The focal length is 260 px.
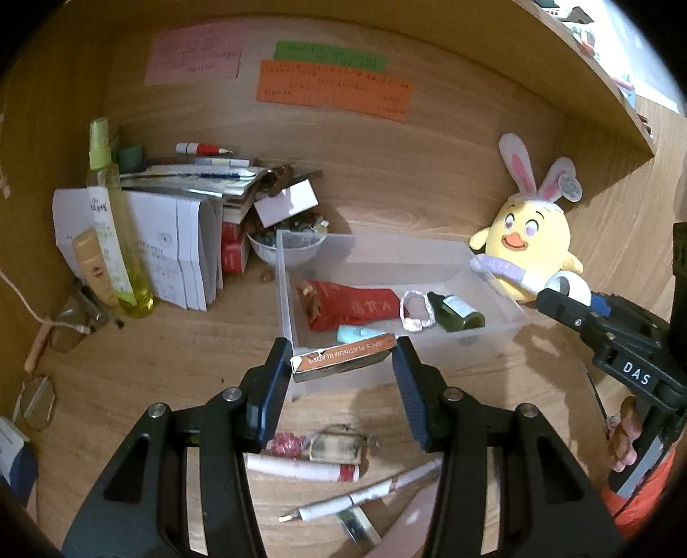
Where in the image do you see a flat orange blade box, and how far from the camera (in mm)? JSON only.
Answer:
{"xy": [343, 358], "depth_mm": 111}

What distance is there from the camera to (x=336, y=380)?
0.21m

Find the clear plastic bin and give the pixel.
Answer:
(493, 338)

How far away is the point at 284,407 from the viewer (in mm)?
206

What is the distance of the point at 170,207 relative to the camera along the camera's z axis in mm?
196

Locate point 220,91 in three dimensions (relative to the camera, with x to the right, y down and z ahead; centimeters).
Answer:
(-16.4, -24.8, 25.8)

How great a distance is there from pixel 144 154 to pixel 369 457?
47.1 cm

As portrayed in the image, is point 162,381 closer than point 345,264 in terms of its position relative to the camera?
Yes

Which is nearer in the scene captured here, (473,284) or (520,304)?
(473,284)

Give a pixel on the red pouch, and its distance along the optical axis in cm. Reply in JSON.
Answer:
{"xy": [350, 307], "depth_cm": 29.2}

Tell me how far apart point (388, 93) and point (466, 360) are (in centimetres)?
35.1

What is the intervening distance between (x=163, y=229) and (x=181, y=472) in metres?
0.23

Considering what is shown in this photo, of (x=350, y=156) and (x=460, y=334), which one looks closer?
(x=460, y=334)

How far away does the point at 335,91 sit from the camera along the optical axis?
28.6 cm

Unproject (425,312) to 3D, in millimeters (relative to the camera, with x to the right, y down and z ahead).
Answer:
(107, 46, 330)

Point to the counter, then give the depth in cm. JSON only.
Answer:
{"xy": [171, 356], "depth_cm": 21.6}

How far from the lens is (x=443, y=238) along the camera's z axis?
454mm

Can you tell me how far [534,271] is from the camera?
1.041 ft

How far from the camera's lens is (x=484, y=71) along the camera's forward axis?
0.875 feet

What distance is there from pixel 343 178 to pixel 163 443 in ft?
1.23

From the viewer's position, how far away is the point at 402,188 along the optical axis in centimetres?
38.8
